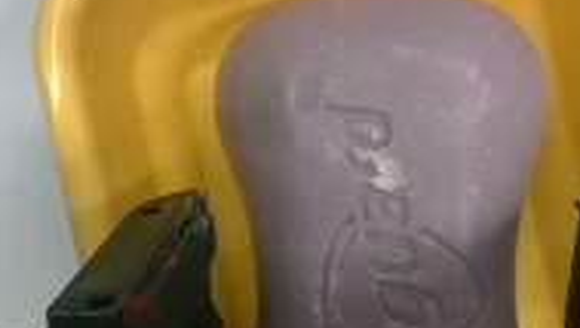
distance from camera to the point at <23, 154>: 13.6 cm
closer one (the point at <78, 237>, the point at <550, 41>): The point at <78, 237>
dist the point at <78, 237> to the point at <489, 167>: 5.5 cm
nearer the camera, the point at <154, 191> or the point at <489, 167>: The point at <489, 167>
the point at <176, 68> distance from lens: 11.8 cm
